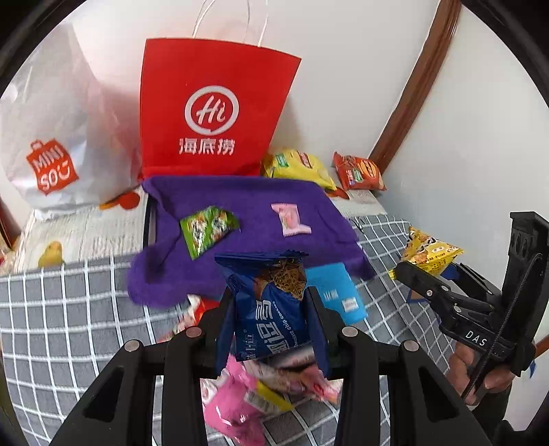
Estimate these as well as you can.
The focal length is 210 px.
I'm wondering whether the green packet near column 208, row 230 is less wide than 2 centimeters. No.
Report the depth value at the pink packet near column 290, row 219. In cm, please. 35.6
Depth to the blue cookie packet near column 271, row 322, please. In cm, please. 10.1
